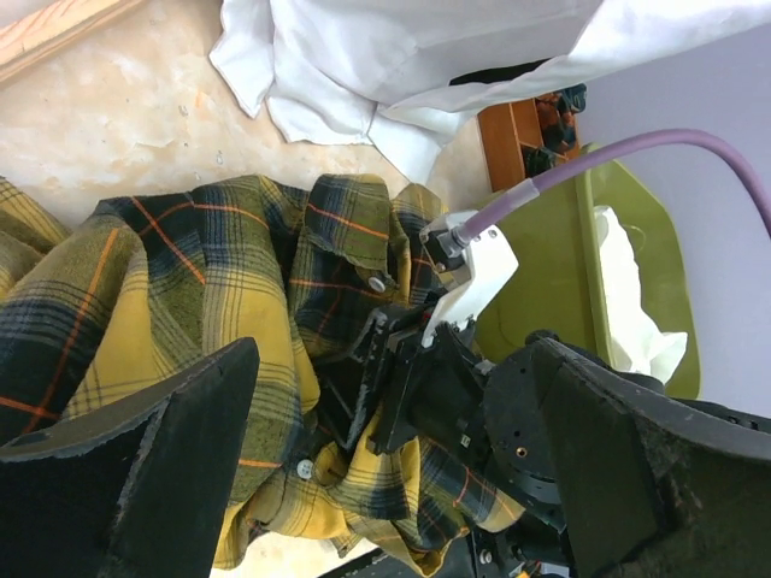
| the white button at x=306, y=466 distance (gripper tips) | 19.3 cm. |
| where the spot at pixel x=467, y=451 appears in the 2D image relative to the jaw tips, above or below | Below. |
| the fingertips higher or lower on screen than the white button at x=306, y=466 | Higher. |
